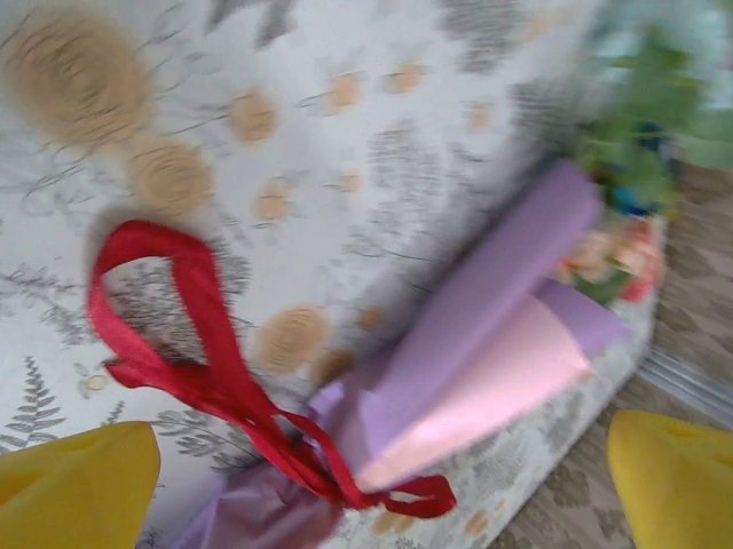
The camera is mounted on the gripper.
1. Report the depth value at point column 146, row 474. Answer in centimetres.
about 9.2 cm
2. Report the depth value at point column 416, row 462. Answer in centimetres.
about 25.1 cm
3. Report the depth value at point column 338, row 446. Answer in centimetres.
about 24.2 cm
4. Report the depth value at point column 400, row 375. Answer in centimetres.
about 24.4 cm
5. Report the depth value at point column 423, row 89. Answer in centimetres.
about 22.1 cm
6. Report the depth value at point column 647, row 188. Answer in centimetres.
about 28.2 cm
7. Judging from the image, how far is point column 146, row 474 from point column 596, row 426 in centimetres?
about 83.3 cm
